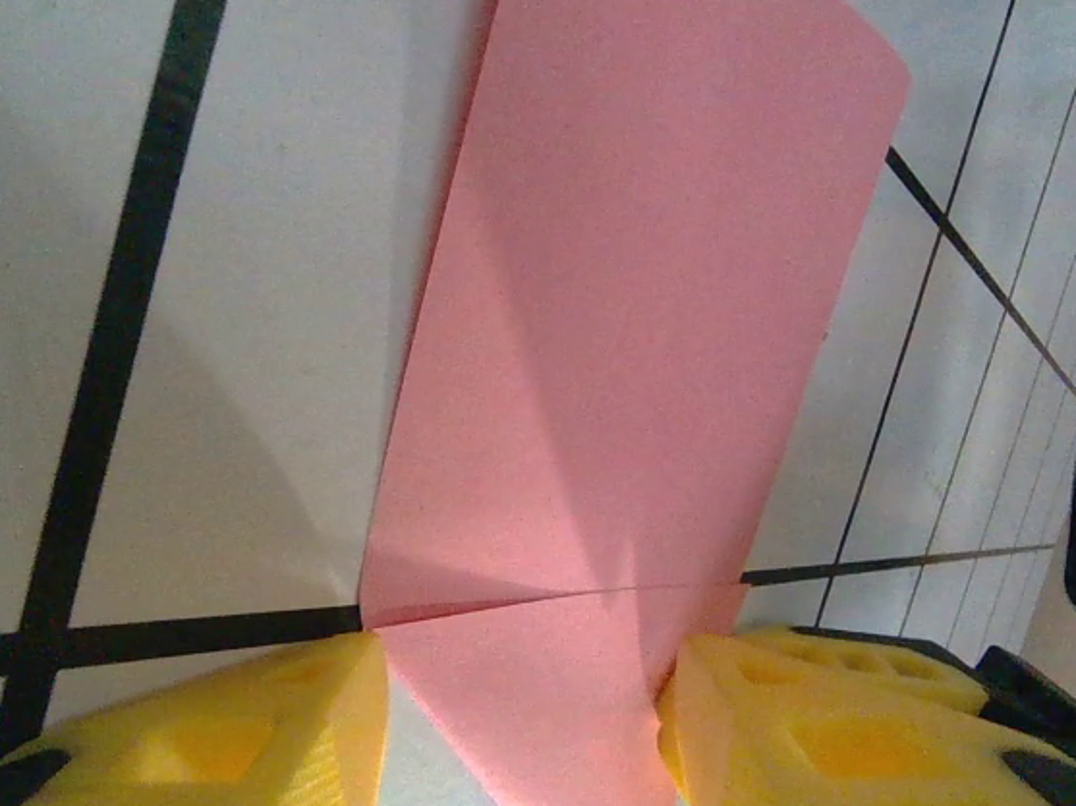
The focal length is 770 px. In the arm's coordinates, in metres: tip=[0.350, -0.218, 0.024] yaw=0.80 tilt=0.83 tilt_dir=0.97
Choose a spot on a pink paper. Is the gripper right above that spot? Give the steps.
Pink paper: at (684, 111)
Going straight down, the gripper lands at: (449, 621)
Error right in the picture ≈ 0.046 m
Error up in the picture ≈ 0.066 m
Picture right, in the arm's axes = (cos(yaw), sin(yaw)) = (cos(0.80), sin(0.80)) = (0.697, 0.717)
Picture up, in the arm's axes = (-sin(yaw), cos(yaw)) = (-0.717, 0.697)
Move = error right × picture right + error up × picture up = 0.046 × (0.697, 0.717) + 0.066 × (-0.717, 0.697) = (-0.015, 0.079) m
New position = tip + move = (0.350, -0.218) + (-0.015, 0.079) = (0.335, -0.139) m
Distance to move = √((-0.015)² + 0.079²) = 0.080 m
Lined up (within 0.02 m)? 0.080 ≥ 0.02, so no
